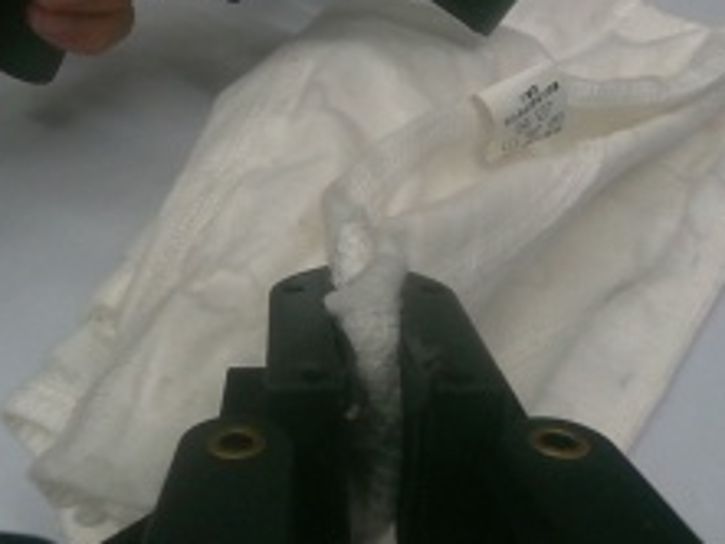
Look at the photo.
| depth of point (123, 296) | 17 cm. |
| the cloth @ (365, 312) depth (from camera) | 10 cm. |
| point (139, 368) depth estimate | 13 cm. |
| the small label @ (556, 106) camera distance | 18 cm. |
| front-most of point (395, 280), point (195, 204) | Point (395, 280). |
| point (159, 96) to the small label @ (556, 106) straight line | 14 cm. |
